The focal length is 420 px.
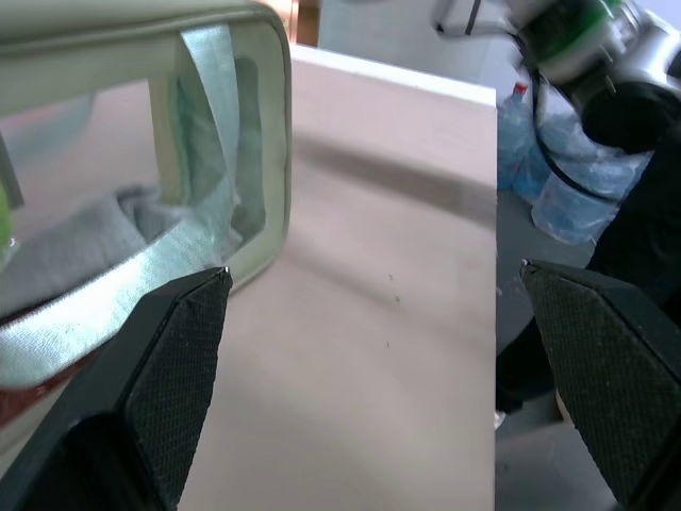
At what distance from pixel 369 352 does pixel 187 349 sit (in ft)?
0.555

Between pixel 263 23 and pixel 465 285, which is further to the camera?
pixel 465 285

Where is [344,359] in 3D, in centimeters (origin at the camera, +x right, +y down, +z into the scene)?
(0.1, 5.7, 22.9)

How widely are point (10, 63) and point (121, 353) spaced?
0.374 feet

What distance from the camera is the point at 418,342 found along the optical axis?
0.246m

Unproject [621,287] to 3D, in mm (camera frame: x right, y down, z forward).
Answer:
(51, 6, 76)

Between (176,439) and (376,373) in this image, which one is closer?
(176,439)

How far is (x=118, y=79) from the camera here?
154 mm

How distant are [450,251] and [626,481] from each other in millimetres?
259

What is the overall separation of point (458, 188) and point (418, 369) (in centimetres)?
21.7

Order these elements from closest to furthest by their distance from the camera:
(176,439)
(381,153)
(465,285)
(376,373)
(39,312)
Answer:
(176,439), (39,312), (376,373), (465,285), (381,153)

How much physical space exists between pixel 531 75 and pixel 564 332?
1.014ft

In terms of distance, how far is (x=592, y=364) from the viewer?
75mm

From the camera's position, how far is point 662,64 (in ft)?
0.934

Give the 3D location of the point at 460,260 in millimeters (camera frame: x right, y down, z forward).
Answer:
(87, 4, 313)

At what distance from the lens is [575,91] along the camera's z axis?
1.030 feet

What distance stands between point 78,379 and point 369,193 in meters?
0.320

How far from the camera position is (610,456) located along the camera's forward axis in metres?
0.070

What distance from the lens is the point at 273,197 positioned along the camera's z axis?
0.262m

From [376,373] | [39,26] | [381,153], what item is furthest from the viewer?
[381,153]

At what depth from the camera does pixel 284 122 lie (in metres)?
0.239

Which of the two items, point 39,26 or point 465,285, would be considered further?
point 465,285

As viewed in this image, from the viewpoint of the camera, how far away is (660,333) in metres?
0.065
